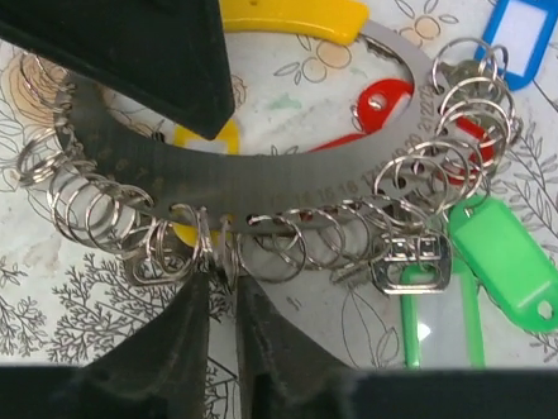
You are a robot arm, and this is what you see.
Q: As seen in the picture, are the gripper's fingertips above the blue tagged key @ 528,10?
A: No.
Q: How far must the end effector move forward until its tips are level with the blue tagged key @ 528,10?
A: 9.6 cm.
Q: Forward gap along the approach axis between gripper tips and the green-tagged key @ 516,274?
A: 0.7 cm.
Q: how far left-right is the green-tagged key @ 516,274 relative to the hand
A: Right 9.3 cm.
